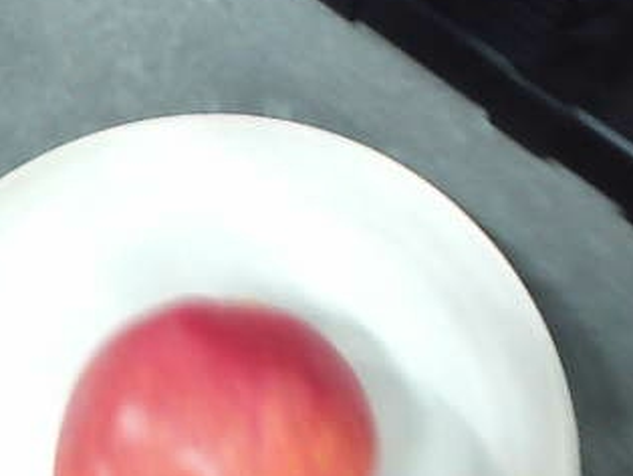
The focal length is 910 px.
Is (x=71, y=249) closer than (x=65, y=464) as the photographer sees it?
No

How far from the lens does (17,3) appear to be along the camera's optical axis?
0.323m

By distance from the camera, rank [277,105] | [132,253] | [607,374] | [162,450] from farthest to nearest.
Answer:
[277,105] → [132,253] → [607,374] → [162,450]

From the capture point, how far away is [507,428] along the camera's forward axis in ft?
0.823

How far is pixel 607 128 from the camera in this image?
265 mm

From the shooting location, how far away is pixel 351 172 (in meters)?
0.265

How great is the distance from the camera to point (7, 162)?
0.983ft

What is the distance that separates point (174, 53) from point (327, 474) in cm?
17.2

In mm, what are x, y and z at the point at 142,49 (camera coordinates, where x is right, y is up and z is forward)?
(-59, 64, 313)

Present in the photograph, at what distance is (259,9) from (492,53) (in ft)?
0.276

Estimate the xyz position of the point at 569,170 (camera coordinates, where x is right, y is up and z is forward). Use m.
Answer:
(0.075, 0.020, 0.284)

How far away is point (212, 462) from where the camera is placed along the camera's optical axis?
0.184 metres

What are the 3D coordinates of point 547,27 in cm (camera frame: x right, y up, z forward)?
(6.7, 6.1, 28.2)

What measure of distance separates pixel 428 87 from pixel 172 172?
0.285ft

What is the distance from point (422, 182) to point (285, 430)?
0.096 m

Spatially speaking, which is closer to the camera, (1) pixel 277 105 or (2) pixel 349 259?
(2) pixel 349 259

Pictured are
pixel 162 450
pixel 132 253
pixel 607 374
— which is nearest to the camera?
pixel 162 450

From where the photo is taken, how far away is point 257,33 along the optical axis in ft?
1.026

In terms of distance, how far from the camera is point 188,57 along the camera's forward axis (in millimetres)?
311

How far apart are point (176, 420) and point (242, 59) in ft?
0.513

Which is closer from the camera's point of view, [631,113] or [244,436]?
[244,436]

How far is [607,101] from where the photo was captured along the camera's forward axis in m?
0.274

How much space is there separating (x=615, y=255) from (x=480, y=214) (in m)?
0.040
